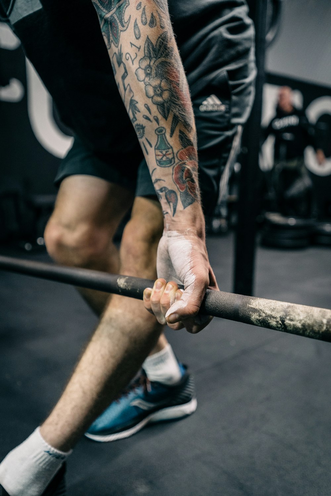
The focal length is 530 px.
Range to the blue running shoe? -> The camera is 110.0cm from the blue running shoe.
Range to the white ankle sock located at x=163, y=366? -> The camera is 112.0cm from the white ankle sock located at x=163, y=366.
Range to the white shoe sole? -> The camera is 110.3cm from the white shoe sole.
